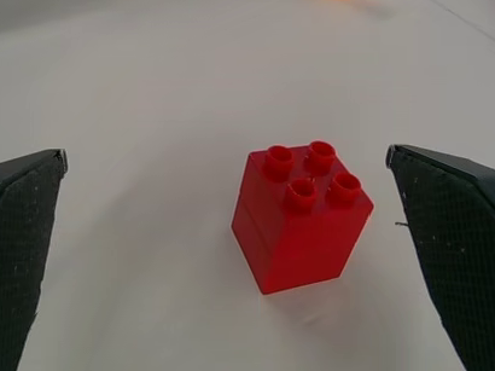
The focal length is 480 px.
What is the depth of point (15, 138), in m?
0.207
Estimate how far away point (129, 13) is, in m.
0.316
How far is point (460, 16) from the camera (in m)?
0.401
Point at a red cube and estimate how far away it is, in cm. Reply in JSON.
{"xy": [304, 209], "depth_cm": 14.3}
